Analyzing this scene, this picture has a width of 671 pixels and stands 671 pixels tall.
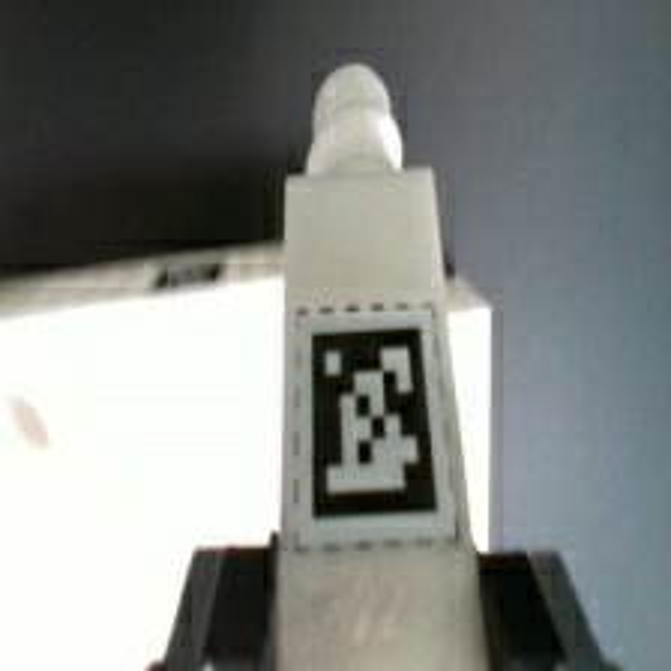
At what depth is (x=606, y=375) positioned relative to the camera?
0.210m

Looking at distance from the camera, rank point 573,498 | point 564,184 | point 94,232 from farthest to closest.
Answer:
point 573,498
point 564,184
point 94,232

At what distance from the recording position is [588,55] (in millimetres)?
187

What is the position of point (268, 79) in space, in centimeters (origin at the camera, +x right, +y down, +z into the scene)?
(-2.6, -5.1, 17.0)

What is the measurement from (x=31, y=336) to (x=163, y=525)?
0.060 m

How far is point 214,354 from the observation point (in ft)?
0.585

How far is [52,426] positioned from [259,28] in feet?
0.360

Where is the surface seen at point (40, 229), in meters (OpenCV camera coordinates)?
(-0.107, -0.020, 0.169)

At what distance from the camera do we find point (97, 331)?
0.168 metres

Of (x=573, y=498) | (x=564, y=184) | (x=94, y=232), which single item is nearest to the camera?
(x=94, y=232)

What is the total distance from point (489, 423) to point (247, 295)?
109 mm

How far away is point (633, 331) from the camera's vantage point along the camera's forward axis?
20.8cm

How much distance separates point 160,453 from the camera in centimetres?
18.1

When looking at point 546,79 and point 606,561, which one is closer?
point 546,79

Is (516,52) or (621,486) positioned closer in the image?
(516,52)

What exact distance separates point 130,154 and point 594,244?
18.4 centimetres

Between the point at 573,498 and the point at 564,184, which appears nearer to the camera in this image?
the point at 564,184

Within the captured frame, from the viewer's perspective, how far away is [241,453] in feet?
0.619

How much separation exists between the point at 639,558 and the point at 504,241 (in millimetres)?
119

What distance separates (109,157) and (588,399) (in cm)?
20.3

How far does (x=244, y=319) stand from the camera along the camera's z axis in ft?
0.580

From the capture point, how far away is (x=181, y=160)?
171mm

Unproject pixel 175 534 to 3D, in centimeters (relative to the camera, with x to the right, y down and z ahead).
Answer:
(-6.5, 4.5, 18.8)
